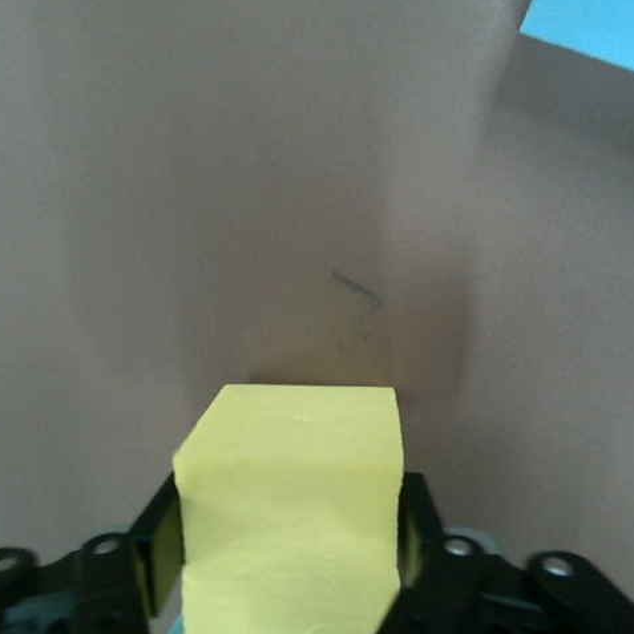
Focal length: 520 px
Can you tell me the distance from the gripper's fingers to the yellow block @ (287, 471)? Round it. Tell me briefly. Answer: Measured from the fingertips, the yellow block @ (287, 471) is 4 centimetres away.
